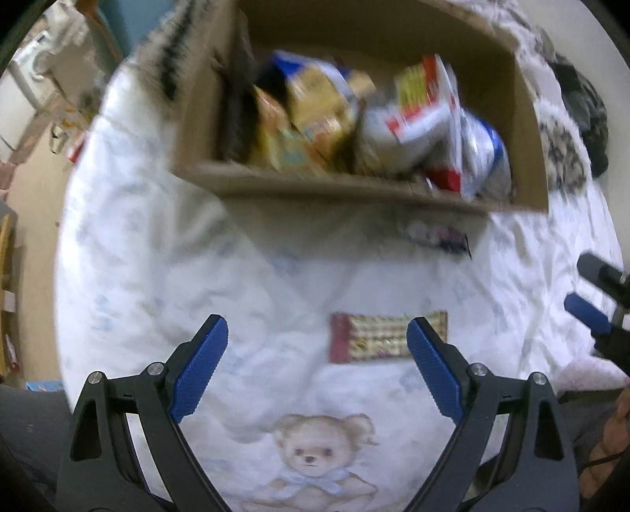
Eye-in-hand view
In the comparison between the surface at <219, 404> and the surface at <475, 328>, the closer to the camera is the surface at <219, 404>.
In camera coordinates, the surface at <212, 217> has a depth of 17 centimetres.
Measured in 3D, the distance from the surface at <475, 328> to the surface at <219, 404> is 22 centimetres.
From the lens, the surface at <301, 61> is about 14 centimetres away.
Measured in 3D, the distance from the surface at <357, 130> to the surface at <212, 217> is 13 centimetres.
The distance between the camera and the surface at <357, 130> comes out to 16 centimetres.
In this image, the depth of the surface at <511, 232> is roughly 21 centimetres.
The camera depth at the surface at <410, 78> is 13 centimetres.
